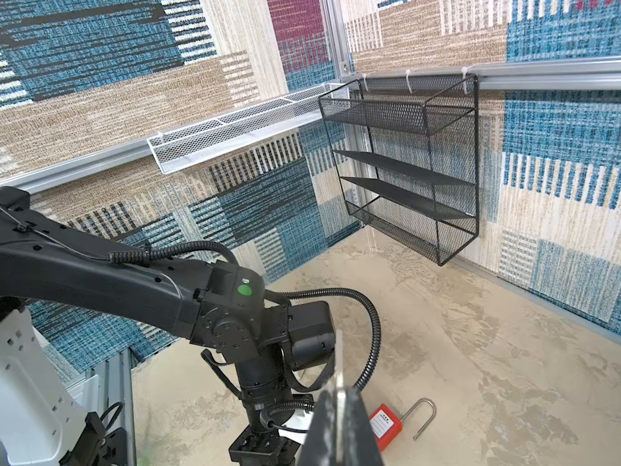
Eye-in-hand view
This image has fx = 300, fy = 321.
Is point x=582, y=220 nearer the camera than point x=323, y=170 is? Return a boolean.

true

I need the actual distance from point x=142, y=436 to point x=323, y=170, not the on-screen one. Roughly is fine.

69 cm

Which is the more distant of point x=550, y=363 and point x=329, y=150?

point x=329, y=150

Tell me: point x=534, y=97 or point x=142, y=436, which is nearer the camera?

point x=534, y=97

